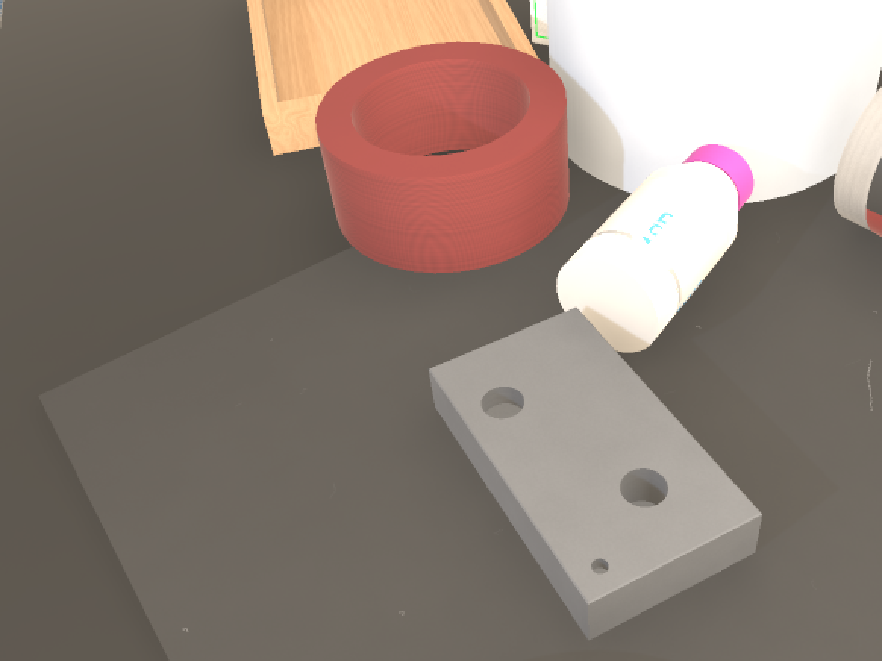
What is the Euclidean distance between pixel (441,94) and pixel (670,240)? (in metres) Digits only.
0.15
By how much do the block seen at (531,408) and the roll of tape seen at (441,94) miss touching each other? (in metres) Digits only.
0.06
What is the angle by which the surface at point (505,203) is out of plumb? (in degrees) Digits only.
0
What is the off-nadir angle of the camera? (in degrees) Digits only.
47
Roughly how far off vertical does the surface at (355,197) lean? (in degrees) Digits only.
0
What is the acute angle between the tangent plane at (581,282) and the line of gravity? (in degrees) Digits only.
0
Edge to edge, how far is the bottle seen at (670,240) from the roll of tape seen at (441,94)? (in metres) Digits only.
0.03
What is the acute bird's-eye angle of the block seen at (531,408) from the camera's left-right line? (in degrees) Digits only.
65
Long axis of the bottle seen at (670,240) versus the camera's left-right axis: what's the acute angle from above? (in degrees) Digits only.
53
